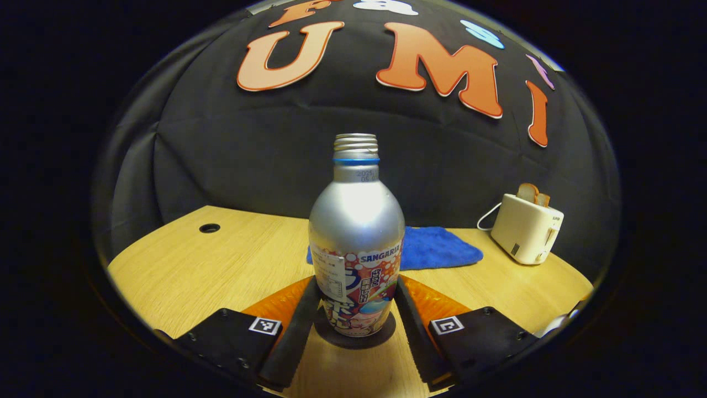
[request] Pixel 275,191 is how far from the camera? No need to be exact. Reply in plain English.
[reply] The estimated depth of pixel 275,191 from the camera is 0.41 m.
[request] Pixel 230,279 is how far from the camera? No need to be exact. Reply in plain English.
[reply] The estimated depth of pixel 230,279 from the camera is 0.19 m.
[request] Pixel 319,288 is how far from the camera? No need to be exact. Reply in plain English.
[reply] The estimated depth of pixel 319,288 from the camera is 0.12 m.
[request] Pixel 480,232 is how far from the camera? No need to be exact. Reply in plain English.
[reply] The estimated depth of pixel 480,232 from the camera is 0.46 m.
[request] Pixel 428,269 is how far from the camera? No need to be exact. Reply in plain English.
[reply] The estimated depth of pixel 428,269 from the camera is 0.28 m.
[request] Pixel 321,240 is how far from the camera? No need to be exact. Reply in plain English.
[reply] The estimated depth of pixel 321,240 from the camera is 0.10 m.
